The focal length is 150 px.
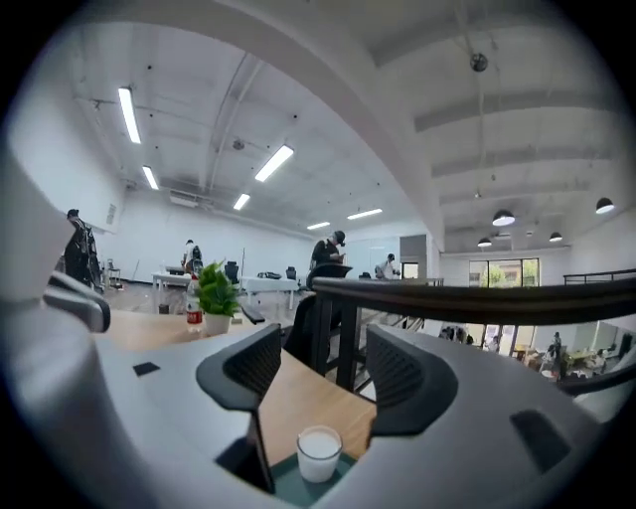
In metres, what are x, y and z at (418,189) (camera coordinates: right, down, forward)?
(1.367, -0.890, 1.781)

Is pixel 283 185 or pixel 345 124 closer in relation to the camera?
pixel 345 124

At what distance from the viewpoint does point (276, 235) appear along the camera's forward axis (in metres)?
6.423

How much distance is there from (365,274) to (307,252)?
3172 millimetres

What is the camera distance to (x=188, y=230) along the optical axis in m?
4.240

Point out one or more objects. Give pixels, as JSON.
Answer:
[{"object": "teal dish", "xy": [297, 488]}, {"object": "cup", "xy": [319, 452]}]

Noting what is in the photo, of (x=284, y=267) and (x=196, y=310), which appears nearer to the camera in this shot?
(x=196, y=310)

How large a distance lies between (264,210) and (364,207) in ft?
13.432

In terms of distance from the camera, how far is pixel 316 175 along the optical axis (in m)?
4.067

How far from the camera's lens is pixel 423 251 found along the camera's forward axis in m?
4.477

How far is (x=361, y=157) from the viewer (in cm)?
321.7

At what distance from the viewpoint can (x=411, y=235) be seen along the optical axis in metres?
4.643

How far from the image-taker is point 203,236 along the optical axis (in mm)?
4578

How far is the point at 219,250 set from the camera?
16.207 feet

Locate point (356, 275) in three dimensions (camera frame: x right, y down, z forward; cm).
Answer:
(139.8, 88.5, 574.9)

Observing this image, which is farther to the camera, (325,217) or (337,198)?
(325,217)

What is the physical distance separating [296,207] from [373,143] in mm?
5419

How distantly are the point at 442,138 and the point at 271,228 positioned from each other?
635.6cm
